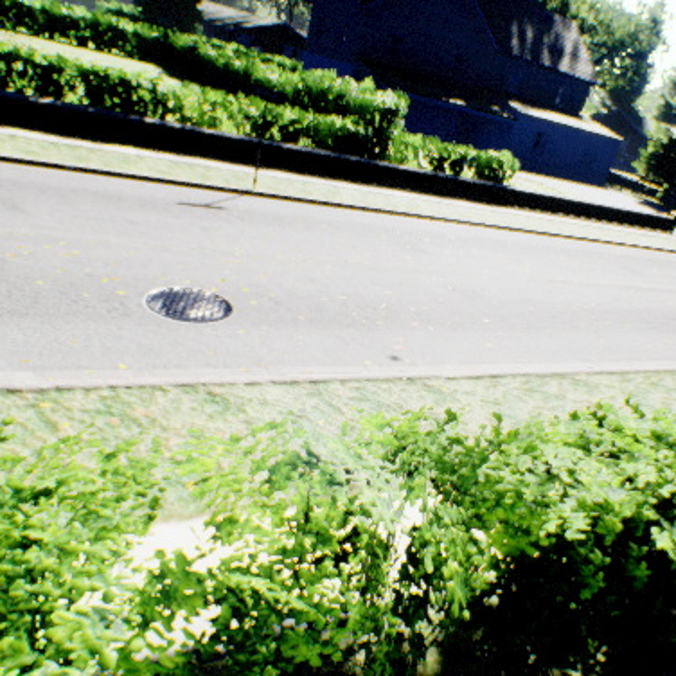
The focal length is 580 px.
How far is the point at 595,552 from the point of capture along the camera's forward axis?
2.66m

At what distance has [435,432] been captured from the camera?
3290mm

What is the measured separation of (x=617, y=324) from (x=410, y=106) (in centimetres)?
3218

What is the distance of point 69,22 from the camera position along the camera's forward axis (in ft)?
135

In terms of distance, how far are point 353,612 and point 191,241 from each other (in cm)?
879

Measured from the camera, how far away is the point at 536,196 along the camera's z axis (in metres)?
22.1

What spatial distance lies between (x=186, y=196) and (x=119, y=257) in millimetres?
4445

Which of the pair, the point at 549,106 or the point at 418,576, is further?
the point at 549,106

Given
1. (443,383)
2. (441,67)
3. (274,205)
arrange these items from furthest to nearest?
(441,67)
(274,205)
(443,383)

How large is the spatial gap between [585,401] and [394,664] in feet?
16.9

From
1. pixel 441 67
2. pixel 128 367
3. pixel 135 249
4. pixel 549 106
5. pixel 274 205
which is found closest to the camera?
pixel 128 367

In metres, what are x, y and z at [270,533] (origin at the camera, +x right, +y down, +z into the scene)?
(-0.39, 1.18, 3.56)

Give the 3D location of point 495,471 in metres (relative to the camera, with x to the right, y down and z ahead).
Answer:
(0.90, 0.76, 3.18)

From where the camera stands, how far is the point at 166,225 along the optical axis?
1114cm

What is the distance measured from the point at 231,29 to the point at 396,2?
35.4m

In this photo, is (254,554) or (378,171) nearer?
(254,554)

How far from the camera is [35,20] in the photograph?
40.4m

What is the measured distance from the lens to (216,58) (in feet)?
114

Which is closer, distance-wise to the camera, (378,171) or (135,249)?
(135,249)

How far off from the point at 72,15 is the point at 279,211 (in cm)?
3648

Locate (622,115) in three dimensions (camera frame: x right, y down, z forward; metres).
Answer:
(36.24, -28.16, 68.98)

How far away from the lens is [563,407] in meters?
7.47

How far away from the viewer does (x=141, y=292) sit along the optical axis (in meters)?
8.33
